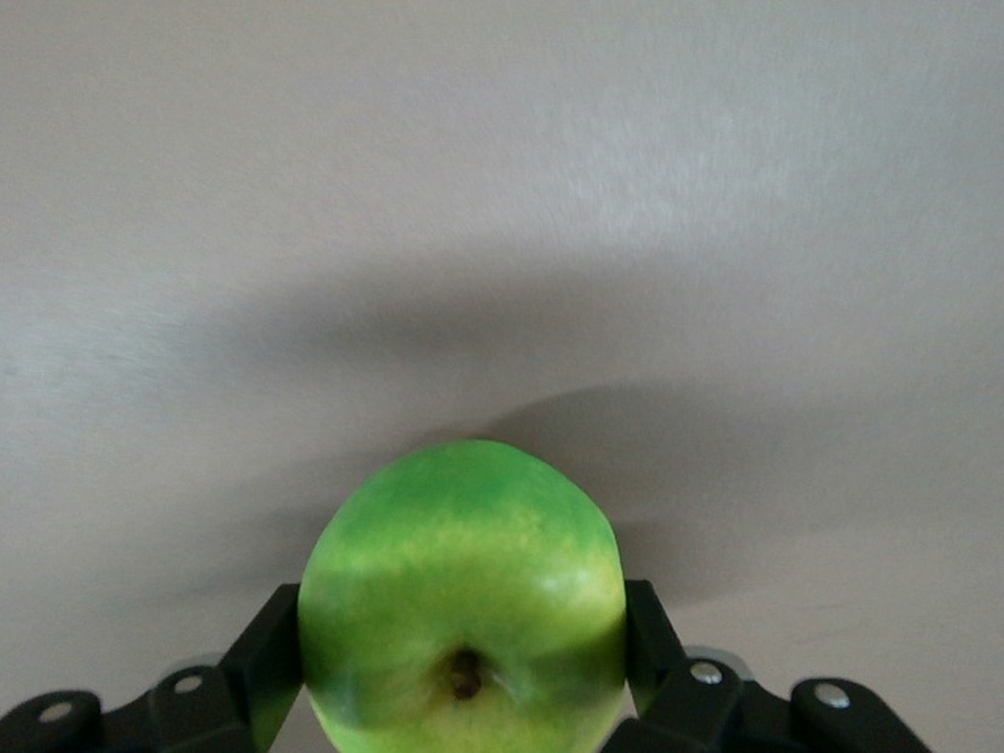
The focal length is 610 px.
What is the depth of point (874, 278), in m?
0.176
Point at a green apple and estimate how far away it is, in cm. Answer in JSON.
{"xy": [461, 589], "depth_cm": 12.2}
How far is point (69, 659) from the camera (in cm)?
22.3
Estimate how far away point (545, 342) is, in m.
0.187
